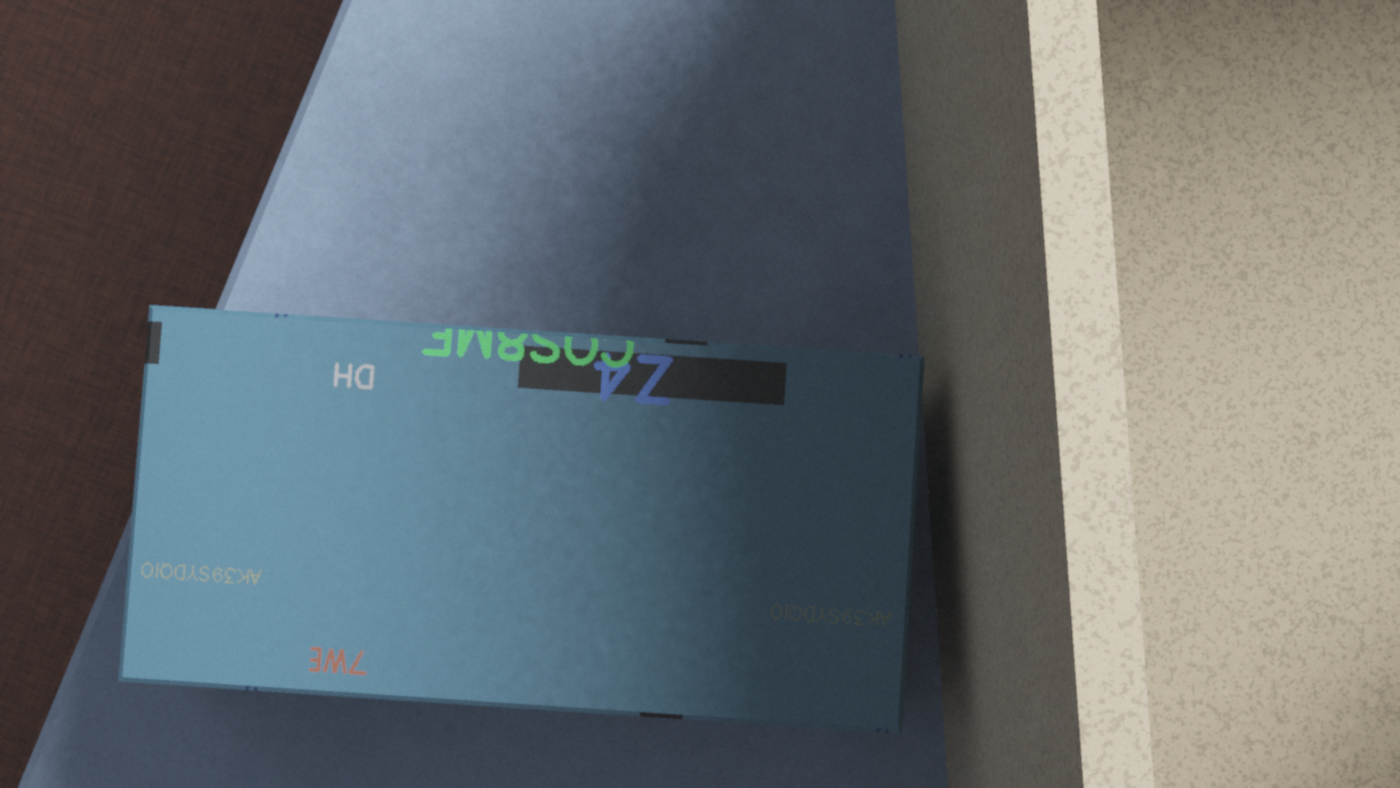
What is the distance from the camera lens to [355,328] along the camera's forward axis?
1.658ft

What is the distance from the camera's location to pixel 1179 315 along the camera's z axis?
57.8cm

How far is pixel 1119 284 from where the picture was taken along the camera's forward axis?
22.77 inches

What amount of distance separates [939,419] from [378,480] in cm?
10.5

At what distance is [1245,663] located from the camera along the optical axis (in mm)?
572

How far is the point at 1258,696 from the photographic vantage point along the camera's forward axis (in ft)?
1.874

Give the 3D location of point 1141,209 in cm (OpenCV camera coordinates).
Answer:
(8.6, -3.6, 58.0)

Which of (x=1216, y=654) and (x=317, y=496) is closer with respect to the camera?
(x=317, y=496)

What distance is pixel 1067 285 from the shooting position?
36.0 cm

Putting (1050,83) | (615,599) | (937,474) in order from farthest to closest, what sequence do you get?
(937,474) > (615,599) > (1050,83)

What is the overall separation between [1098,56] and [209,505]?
0.661 ft

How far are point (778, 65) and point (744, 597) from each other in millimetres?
131

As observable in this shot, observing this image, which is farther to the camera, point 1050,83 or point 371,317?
point 371,317

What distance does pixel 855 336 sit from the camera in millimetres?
581

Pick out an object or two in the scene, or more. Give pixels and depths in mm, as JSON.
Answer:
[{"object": "box", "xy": [523, 519], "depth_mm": 502}]

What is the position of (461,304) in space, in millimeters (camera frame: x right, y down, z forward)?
(-47, -18, 582)

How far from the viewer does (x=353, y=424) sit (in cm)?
50.4
